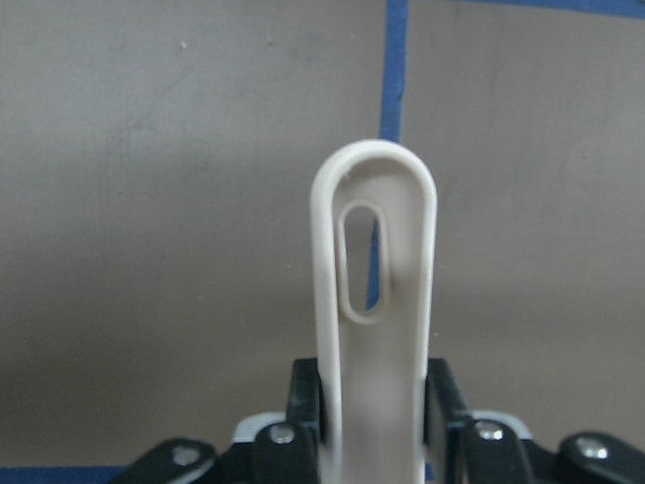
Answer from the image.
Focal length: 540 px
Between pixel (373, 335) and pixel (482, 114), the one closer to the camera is pixel (373, 335).
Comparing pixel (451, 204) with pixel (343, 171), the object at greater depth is pixel (451, 204).
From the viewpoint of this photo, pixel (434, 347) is 0.27 m away.
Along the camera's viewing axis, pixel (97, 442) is 0.26 m out.
